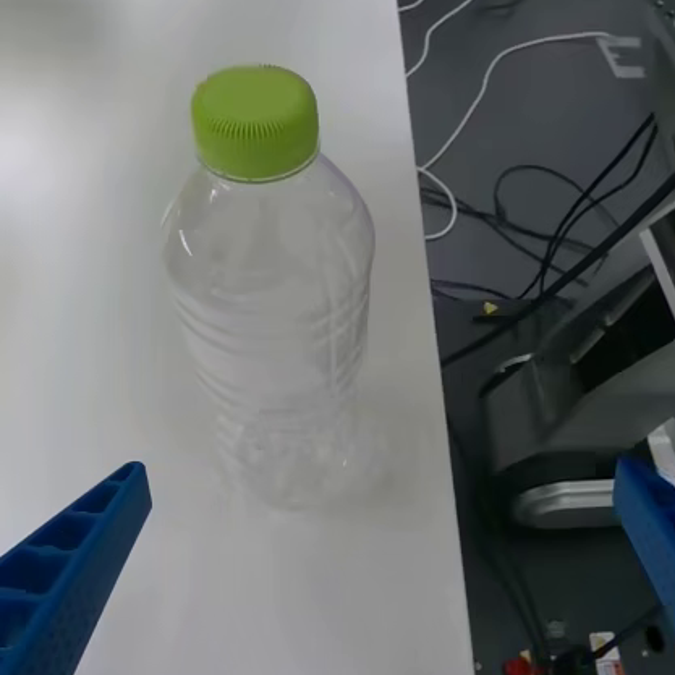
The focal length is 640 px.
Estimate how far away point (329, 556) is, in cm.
28.4
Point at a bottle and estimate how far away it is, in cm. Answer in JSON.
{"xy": [267, 267], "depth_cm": 17.2}
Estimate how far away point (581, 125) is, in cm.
167.3
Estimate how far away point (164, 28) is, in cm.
54.4
